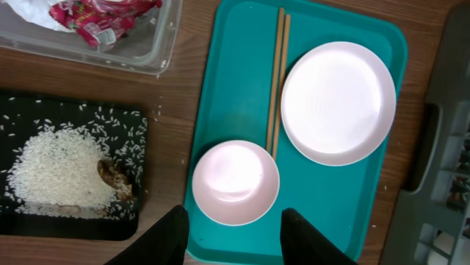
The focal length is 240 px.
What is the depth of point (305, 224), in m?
0.077
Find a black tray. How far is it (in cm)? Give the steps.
Position in the image: (73, 110)
Endpoints: (66, 238), (74, 100)
Size in pixels = sqrt((74 - 66)^2 + (238 - 100)^2) = 138 px
True size ≈ 19.6 cm
Depth = focal length * true size / size in pixels = 240 * 19.6 / 138 = 34.1 cm
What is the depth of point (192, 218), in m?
0.368
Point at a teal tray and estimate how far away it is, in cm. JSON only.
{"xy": [235, 87], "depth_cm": 35.7}
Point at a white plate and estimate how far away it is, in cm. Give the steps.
Position in the image: (338, 102)
Endpoints: (338, 41), (338, 165)
Size in pixels = 165 - 41 = 124 px
True size ≈ 19.0 cm
Depth = focal length * true size / size in pixels = 240 * 19.0 / 124 = 36.8 cm
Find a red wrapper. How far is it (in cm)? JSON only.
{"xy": [96, 18], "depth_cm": 27.2}
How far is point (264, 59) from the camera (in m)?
0.358
